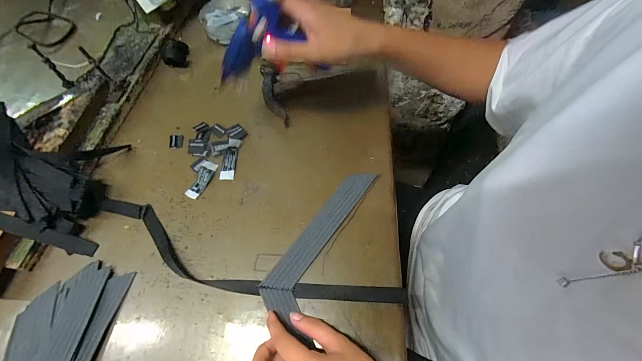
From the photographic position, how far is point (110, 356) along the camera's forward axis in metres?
0.295

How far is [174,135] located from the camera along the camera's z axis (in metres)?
0.436

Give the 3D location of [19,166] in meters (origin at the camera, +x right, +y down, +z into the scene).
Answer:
(-0.364, -0.016, 0.344)

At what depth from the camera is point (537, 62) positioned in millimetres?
291

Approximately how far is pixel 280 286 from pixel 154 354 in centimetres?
14.3

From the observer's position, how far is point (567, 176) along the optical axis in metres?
0.195

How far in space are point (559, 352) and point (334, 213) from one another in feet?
0.769

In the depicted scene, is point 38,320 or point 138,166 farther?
point 138,166

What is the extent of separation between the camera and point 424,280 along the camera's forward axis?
14.96 inches

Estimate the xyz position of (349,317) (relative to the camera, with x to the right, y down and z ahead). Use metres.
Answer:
(0.030, 0.144, 0.299)

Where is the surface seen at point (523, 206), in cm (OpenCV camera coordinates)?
(15.4, 2.0, 21.7)

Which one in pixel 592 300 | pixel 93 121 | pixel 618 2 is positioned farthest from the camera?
pixel 93 121

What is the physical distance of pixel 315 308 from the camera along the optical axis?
30.6 centimetres

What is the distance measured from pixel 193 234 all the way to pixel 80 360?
15.9 cm

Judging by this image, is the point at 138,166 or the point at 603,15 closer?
the point at 603,15

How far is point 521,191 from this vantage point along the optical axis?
0.221m

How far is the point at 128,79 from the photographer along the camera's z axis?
1.573 feet

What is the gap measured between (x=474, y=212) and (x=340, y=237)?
0.491 ft

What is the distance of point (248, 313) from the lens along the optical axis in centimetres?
30.6

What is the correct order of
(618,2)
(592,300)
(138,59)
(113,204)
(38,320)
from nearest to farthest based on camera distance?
(592,300)
(618,2)
(38,320)
(113,204)
(138,59)

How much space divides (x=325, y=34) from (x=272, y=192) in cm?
20.3

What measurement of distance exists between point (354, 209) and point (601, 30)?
27.5cm

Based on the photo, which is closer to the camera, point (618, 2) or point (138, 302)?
point (618, 2)
